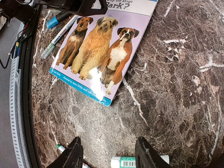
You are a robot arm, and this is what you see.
* **depth to the dog book at (95, 49) (cm):** 19.7
* **the spot at pixel (159, 59) observed depth (cm):** 16.9
* **camera distance difference the spot at pixel (9, 119) vs the spot at pixel (182, 129) (cm):** 12.8
* **the spot at pixel (94, 22) z distance from camera (cm):** 21.4
